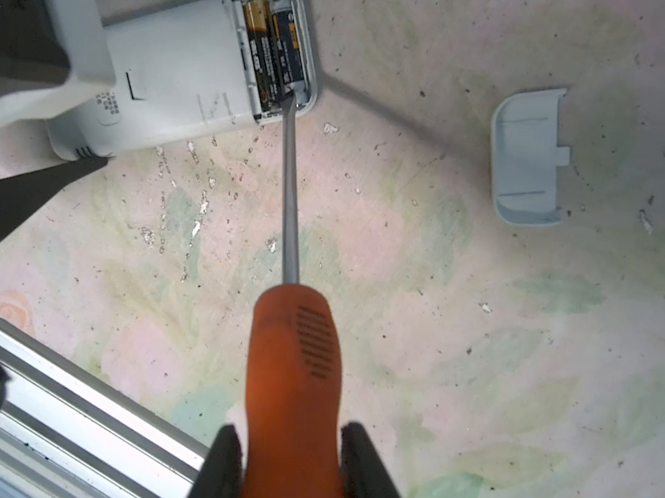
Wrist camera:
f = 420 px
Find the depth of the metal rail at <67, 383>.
25 centimeters.

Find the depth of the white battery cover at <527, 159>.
19 centimeters.

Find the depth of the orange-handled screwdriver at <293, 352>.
9 centimeters.

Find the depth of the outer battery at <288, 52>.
19 centimeters.

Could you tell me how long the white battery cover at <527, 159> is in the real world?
6 centimeters.

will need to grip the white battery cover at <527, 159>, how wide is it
3 centimeters.

